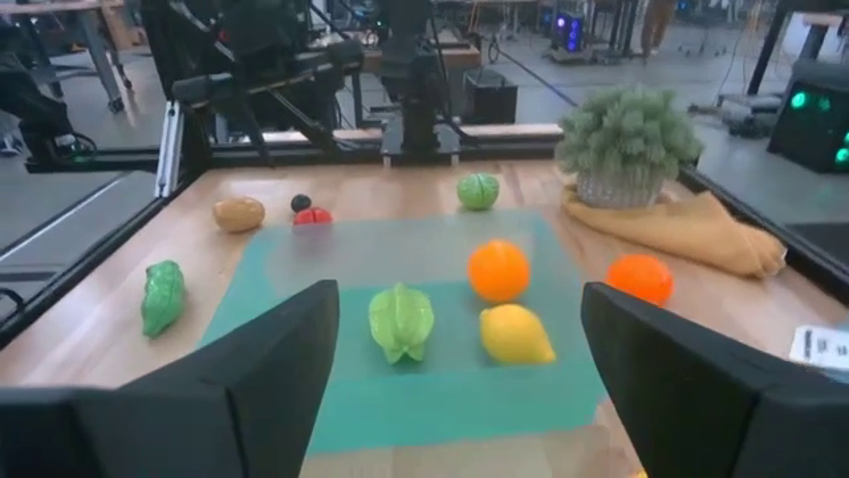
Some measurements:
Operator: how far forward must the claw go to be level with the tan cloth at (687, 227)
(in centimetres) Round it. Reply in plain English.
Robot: Projected onto the approach axis, the distance from the fingertips to the tan cloth at (687, 227) comes to 32 cm.
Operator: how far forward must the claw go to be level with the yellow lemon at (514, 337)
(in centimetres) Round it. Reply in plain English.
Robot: Projected onto the approach axis, the distance from the fingertips to the yellow lemon at (514, 337) comes to 16 cm.
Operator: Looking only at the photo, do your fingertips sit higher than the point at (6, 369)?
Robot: Yes.
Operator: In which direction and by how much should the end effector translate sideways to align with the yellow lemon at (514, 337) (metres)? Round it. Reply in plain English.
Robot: The side offset from the fingertips to the yellow lemon at (514, 337) works out to 0.05 m right.
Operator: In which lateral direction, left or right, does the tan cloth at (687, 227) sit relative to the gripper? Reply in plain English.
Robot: With respect to the fingers, the tan cloth at (687, 227) is located on the right.
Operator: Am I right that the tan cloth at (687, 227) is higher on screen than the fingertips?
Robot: Yes.
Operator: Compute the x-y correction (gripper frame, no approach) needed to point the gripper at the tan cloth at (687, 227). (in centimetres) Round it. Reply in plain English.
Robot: Aligning the claw with the tan cloth at (687, 227) in the gripper's own frame takes 26 cm right and 9 cm down.
